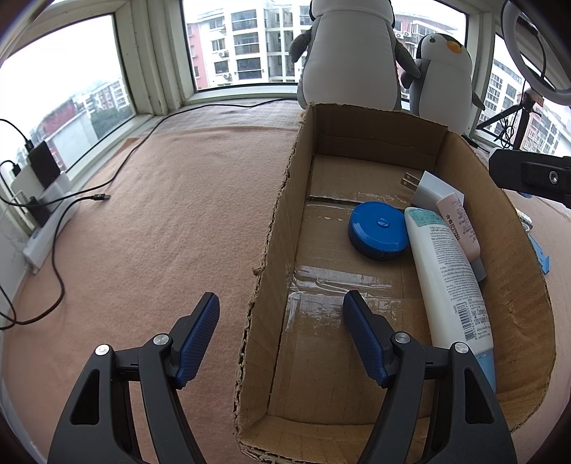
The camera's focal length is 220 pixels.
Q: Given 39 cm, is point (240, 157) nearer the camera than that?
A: Yes
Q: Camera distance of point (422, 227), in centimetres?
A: 12.6
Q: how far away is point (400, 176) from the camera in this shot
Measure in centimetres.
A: 20.4
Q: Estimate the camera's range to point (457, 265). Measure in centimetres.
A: 10.1
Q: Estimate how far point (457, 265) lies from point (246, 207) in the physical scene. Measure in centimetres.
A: 16.7
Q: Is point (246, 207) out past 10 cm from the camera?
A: Yes
